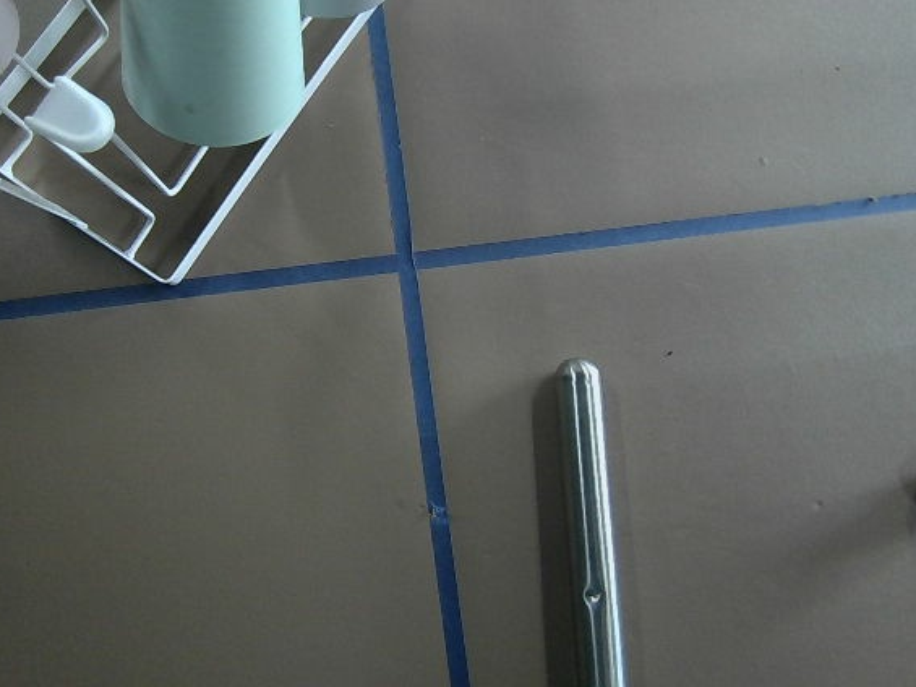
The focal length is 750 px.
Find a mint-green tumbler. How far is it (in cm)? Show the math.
Pixel: (211, 51)
Edges: (122, 27), (300, 27)
Apparent span = 300 - 122 = 178 px
Physical span ≈ 6.5 cm
Depth = focal length × physical span / apparent span = 750 × 6.5 / 178 = 27.4 cm
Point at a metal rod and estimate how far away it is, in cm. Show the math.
Pixel: (597, 598)
Edges: (571, 525), (612, 522)
Apparent span = √((612 - 571)² + (525 - 522)²) = 41 px
Physical span ≈ 2.0 cm
Depth = focal length × physical span / apparent span = 750 × 2.0 / 41 = 36.6 cm
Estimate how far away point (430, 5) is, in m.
0.417
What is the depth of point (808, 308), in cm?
41.6
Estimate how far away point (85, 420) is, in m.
0.387
